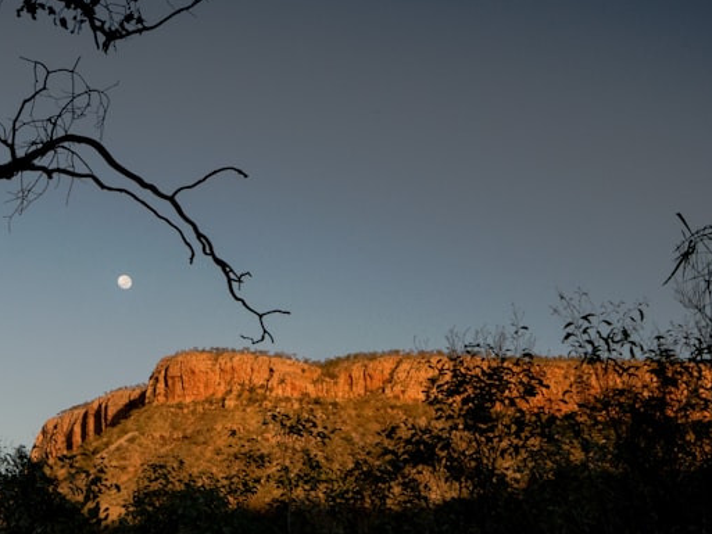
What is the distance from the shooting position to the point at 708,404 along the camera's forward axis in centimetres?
1836

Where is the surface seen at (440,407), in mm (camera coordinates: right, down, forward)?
(2613, 4306, 22990)

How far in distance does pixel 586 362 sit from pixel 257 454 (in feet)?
85.8

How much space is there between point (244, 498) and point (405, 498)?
16218 mm

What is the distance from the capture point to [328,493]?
3877 centimetres

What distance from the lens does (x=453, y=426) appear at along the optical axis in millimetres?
23036

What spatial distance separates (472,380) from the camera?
22.4 m

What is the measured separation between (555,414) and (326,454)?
156 ft

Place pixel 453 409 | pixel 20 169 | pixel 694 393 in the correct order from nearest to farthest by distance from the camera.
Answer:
pixel 20 169
pixel 694 393
pixel 453 409

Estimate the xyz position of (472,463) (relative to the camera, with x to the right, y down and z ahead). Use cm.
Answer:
(357, 601, 2292)

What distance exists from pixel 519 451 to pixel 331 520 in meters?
21.2

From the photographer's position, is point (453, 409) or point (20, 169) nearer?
point (20, 169)

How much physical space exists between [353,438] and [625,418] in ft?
200

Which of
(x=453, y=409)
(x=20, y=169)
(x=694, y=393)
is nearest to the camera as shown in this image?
(x=20, y=169)

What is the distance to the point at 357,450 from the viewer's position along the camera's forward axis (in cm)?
6830

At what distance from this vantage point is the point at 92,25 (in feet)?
16.7

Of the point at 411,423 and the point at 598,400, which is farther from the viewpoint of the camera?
the point at 411,423

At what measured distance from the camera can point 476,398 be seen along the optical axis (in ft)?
72.6

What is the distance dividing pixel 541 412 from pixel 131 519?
2492 centimetres

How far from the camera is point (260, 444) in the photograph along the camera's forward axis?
73803 mm

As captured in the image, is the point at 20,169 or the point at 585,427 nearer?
the point at 20,169

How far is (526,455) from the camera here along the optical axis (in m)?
25.5

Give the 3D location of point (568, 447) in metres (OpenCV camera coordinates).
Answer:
(6.93, 5.87, 24.44)
